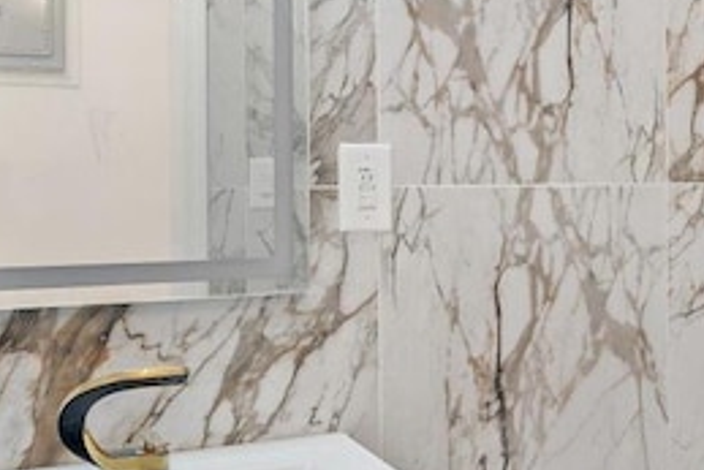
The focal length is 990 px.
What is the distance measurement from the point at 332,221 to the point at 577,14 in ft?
1.97

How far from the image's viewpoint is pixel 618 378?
1805 millimetres

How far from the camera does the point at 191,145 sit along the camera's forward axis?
1.51 metres

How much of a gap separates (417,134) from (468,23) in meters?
0.22

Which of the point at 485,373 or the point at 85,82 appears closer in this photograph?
the point at 85,82

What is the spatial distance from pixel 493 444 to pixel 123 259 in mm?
712

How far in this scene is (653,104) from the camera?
71.8 inches

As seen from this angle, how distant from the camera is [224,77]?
1.53 metres

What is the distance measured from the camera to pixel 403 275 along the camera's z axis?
5.42 feet

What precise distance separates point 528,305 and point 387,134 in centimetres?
40

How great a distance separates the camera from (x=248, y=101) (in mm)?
1545

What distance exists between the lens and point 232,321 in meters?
1.55

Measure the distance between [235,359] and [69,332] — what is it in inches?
9.7

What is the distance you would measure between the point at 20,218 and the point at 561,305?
0.91 meters

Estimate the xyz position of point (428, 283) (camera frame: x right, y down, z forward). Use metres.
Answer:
(0.13, 0.08, 1.67)

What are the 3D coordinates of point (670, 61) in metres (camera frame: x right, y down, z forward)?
(0.61, -0.33, 1.84)

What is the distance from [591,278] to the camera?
1.78 m

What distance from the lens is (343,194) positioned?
1.61 m

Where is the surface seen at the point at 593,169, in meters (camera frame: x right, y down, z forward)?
(0.44, -0.12, 1.78)

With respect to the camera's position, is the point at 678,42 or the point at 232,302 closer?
the point at 232,302
